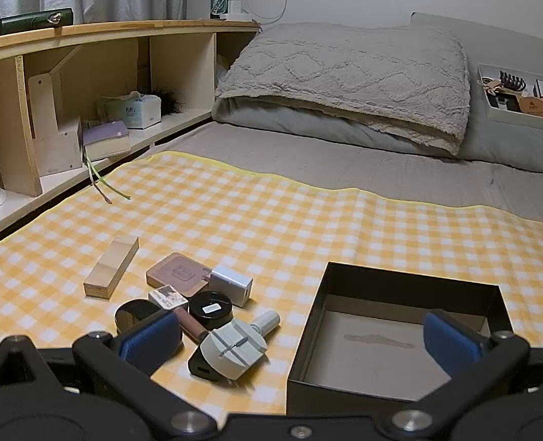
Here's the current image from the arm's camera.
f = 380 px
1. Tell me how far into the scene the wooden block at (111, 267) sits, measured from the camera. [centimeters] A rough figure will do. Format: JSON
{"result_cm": 45}
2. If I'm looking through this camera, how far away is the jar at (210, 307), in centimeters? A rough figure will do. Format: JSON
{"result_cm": 43}
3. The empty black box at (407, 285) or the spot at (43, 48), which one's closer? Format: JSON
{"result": "empty black box at (407, 285)"}
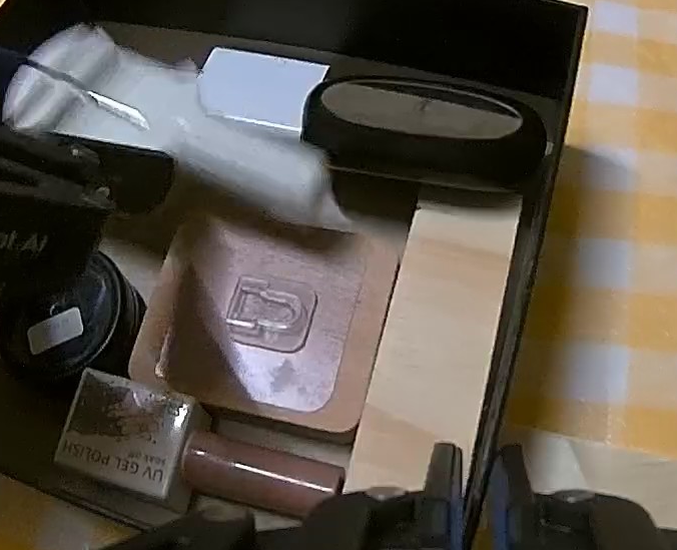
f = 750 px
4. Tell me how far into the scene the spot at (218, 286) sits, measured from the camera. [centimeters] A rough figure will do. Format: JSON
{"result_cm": 24}
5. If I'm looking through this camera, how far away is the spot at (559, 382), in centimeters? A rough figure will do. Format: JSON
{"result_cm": 23}
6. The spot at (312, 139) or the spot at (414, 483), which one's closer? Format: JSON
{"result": "spot at (414, 483)"}
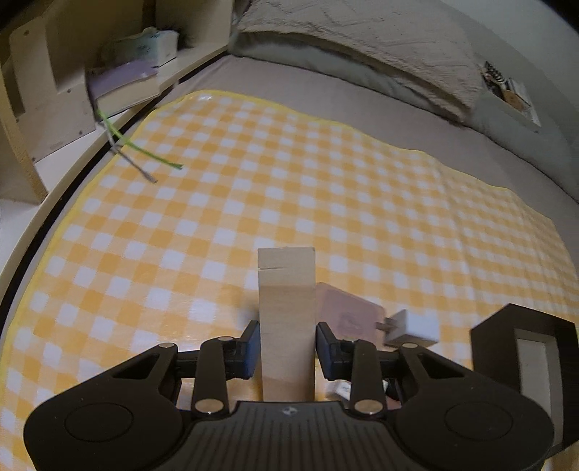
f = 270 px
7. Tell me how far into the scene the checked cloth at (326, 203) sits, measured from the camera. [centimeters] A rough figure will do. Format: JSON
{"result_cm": 32}
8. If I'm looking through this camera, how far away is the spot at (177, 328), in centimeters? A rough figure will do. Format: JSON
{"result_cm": 19}
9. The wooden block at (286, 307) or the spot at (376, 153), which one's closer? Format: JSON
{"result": "wooden block at (286, 307)"}
